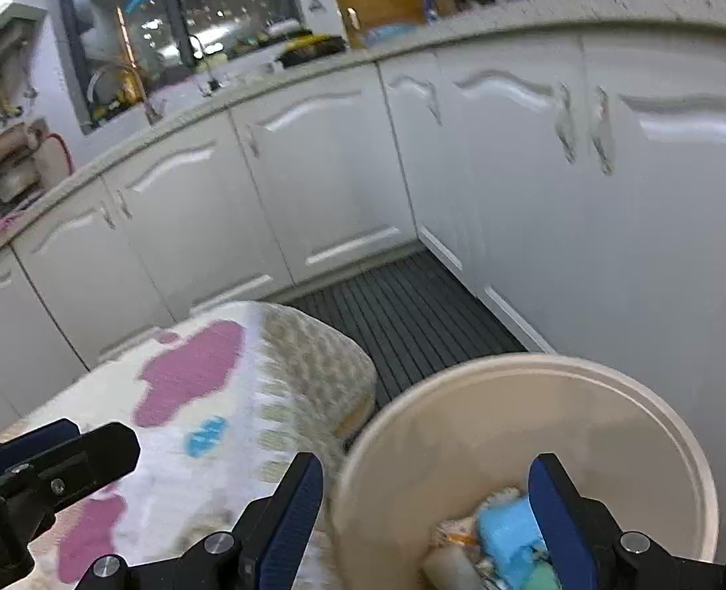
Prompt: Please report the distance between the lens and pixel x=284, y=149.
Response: The z-distance from the camera to pixel x=284, y=149 is 121.1cm.

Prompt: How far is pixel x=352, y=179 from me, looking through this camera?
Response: The distance between the lens and pixel x=352, y=179 is 131.1cm.

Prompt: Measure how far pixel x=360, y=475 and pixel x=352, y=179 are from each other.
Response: Pixel x=352, y=179 lies at a distance from pixel x=360, y=475 of about 115.5cm.

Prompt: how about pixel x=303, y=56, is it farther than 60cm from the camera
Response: Yes.

